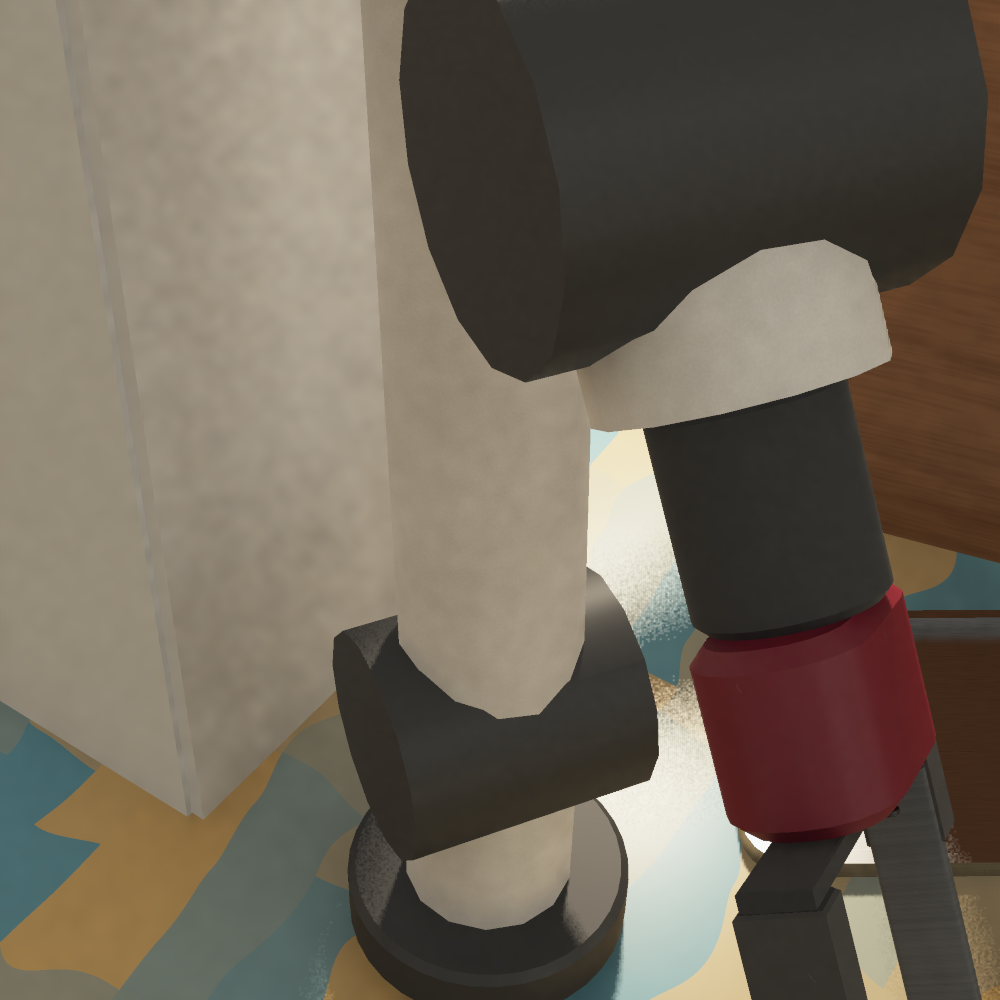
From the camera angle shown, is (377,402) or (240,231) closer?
(240,231)

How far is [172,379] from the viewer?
755 millimetres

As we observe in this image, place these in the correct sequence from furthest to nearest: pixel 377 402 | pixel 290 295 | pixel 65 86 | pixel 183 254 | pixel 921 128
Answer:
pixel 377 402 → pixel 290 295 → pixel 183 254 → pixel 65 86 → pixel 921 128

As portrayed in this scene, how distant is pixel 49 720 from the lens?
3.173ft

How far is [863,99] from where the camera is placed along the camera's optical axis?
1.372 ft

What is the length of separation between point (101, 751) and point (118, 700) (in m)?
0.060

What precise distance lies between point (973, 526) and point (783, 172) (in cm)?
70.7

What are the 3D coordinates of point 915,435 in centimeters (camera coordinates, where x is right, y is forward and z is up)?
(24.9, 105.2, 3.9)

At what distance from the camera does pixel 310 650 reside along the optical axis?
3.139ft

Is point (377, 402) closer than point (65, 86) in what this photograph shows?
No

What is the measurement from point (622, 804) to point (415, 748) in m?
0.242

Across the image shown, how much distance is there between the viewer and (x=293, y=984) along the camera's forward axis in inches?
33.80

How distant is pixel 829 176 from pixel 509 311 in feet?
0.280

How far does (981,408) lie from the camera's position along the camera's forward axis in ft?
3.356

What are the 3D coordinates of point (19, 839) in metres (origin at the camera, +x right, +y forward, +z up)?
(-0.252, 0.920, -0.178)

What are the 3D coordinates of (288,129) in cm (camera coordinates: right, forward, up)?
(-9.1, 75.4, 15.9)

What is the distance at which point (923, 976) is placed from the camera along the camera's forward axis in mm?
541

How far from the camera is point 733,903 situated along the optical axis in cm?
89.8

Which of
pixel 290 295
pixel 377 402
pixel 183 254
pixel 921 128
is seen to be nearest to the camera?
pixel 921 128

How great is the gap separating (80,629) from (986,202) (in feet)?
1.723

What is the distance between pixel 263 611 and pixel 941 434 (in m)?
0.422

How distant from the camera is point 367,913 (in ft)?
2.787
